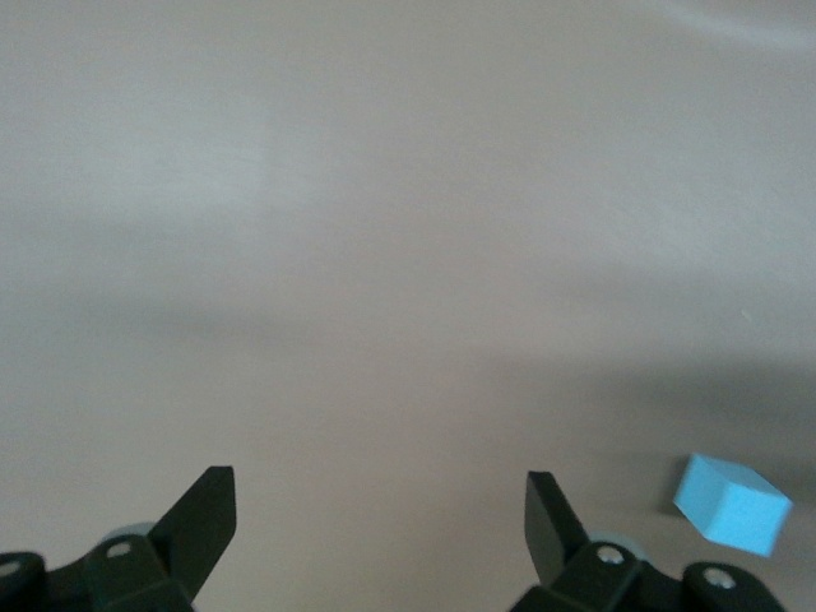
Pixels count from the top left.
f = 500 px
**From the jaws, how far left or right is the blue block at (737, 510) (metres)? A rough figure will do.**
0.30 metres to the right, approximately.

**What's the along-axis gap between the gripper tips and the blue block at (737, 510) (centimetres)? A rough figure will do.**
That'd be 26 centimetres.

